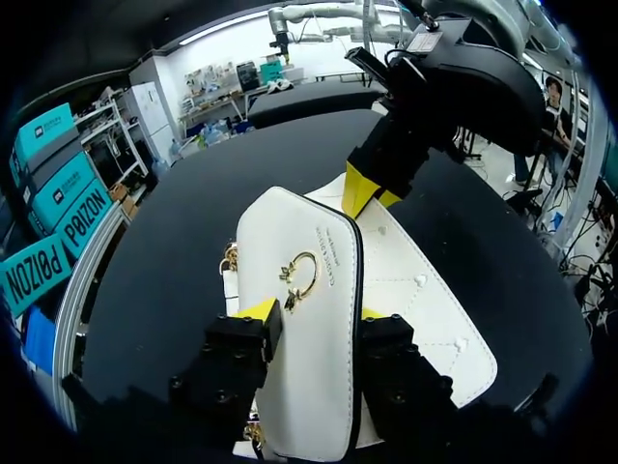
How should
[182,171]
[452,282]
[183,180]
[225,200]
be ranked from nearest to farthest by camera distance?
1. [452,282]
2. [225,200]
3. [183,180]
4. [182,171]

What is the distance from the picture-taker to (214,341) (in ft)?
0.225

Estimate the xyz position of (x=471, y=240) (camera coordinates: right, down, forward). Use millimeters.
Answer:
(170, 11, 163)

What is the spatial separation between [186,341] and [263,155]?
1.196 ft

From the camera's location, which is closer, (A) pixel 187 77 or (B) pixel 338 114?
(B) pixel 338 114

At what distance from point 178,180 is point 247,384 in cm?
52.8

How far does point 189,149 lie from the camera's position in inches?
137.35

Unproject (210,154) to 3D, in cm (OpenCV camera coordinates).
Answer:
(-28.2, -22.0, 51.6)

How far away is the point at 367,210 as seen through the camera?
14.7 cm

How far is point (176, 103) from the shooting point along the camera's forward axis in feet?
11.790

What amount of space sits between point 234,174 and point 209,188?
2.16 inches

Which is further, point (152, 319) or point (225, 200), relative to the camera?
point (225, 200)

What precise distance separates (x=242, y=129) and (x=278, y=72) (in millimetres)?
1630

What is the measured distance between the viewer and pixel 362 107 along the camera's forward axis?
0.905 m

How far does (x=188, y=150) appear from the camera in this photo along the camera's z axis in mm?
3491

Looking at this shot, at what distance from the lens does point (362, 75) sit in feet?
12.337

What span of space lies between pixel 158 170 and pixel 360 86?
3.460 metres

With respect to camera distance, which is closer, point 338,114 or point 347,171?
point 347,171

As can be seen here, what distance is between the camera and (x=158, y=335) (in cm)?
15.1

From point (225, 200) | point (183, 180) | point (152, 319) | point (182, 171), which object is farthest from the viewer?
point (182, 171)

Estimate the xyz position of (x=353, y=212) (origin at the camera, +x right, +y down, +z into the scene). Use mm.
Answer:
(34, -13, 149)

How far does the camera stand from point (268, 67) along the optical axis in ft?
11.378

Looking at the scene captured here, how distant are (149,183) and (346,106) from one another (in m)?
3.693
